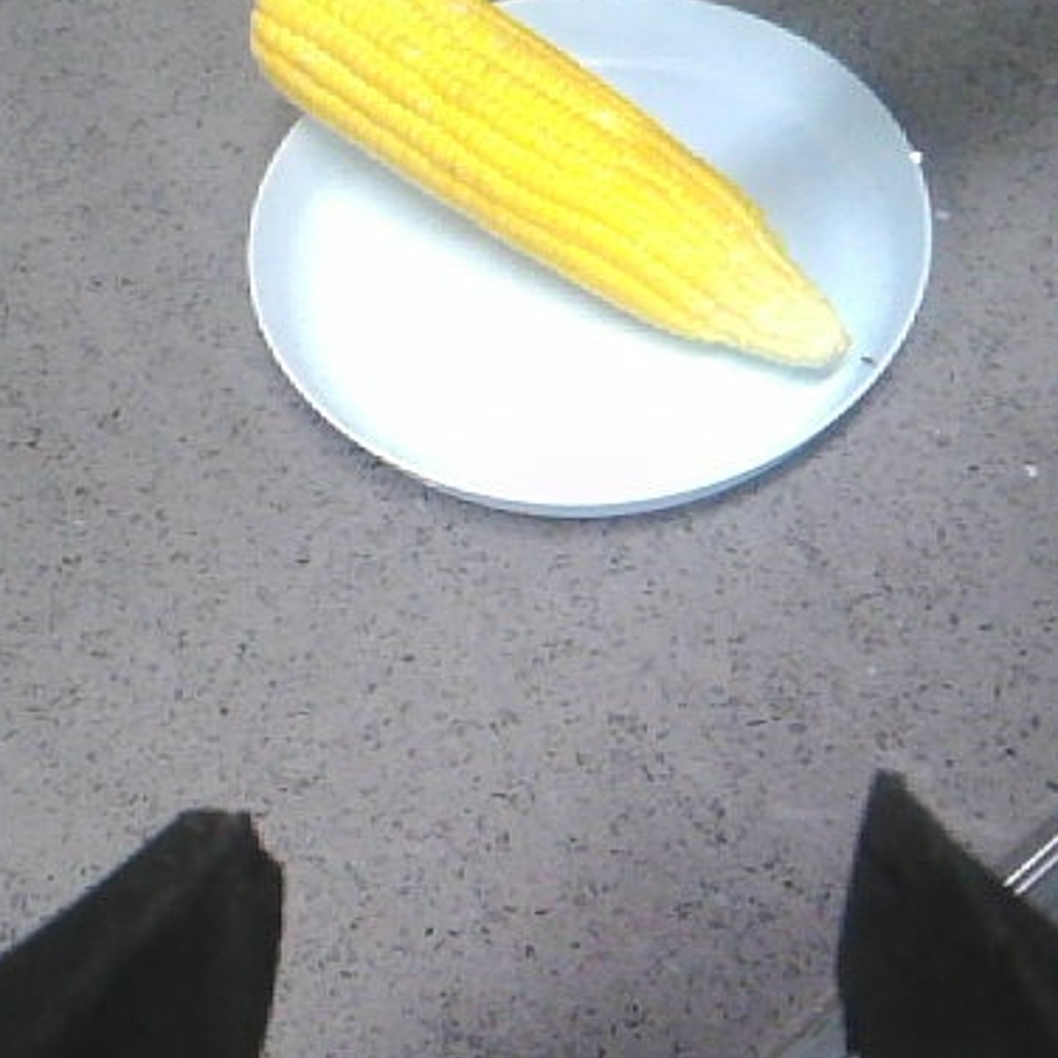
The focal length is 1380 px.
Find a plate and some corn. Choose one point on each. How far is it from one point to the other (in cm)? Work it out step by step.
Plate: pixel (491, 378), depth ≈ 36.8 cm
Corn: pixel (454, 94), depth ≈ 35.1 cm
Offset across the image ≈ 7.0 cm
Depth offset = 36.8 - 35.1 = 1.7 cm
Straight-line distance = sqrt(offset across the image^2 + depth offset^2) = sqrt(7.0^2 + 1.7^2) = 7.2 cm
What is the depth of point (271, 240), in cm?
37.9
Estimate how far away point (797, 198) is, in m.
0.394
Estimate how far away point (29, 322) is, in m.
0.392
